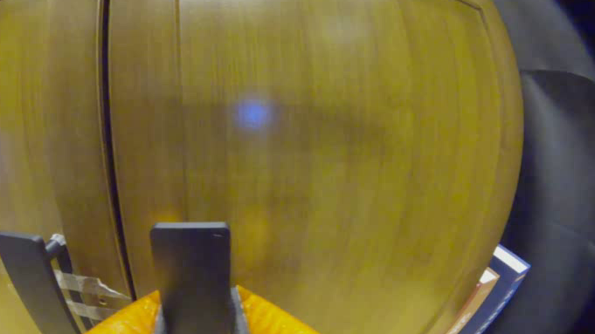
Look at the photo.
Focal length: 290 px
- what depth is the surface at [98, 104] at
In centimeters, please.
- Somewhere near 9.6 cm.
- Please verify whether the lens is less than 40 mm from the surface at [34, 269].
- No.
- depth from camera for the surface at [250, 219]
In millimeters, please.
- Around 131 mm.
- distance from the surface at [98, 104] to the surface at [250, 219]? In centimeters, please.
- They're about 9.5 cm apart.
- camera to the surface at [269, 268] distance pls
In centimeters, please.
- It's about 14.2 cm away.
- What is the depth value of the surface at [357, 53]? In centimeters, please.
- I'd estimate 12.7 cm.
